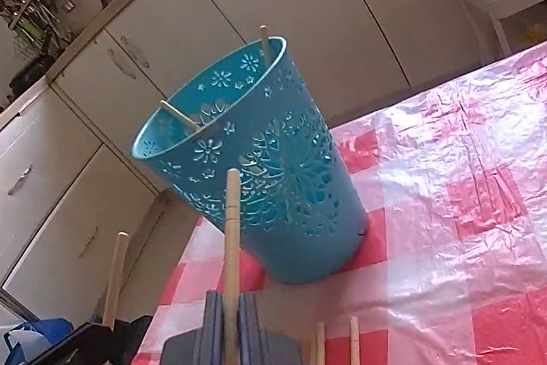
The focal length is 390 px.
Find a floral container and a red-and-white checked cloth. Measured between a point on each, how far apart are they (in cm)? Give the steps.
Floral container: pixel (258, 117), depth ~ 21.3 cm
Red-and-white checked cloth: pixel (539, 278), depth ~ 17.1 cm
Offset across the image ~ 18.8 cm
Depth offset = 21.3 - 17.1 = 4.2 cm
Total distance = sqrt(offset across the image**2 + depth offset**2) = sqrt(18.8**2 + 4.2**2) = 19.3 cm
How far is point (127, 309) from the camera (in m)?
1.320
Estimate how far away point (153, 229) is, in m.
1.614
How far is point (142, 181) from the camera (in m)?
1.630
